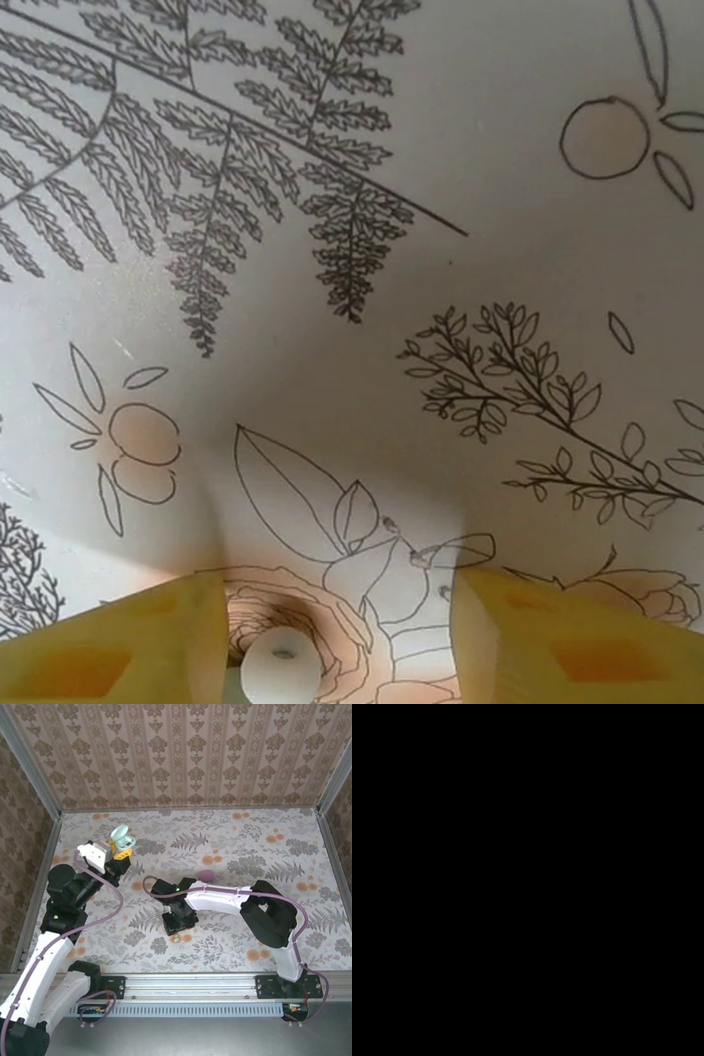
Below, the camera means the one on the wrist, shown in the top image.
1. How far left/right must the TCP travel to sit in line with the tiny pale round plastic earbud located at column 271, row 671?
0.011 metres to the left, roughly.
